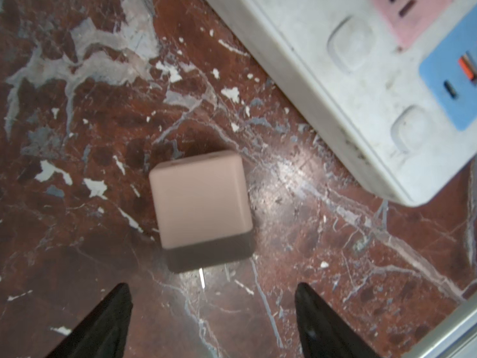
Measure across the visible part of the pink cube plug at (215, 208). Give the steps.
Actual span ≈ 4.0 cm
Edge pixels: (156, 219), (250, 202)
Span in pixels = sqrt((250 - 156)^2 + (219 - 202)^2) = 96 px
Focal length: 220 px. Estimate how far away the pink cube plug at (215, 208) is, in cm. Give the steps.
Depth = focal length * actual span / span in pixels = 220 * 4.0 / 96 = 9.2 cm
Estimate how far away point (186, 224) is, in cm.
9.1
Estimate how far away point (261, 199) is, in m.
0.121
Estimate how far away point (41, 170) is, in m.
0.108
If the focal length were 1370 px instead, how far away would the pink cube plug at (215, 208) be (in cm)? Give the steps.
Depth = focal length * actual span / span in pixels = 1370 * 4.0 / 96 = 57.1 cm
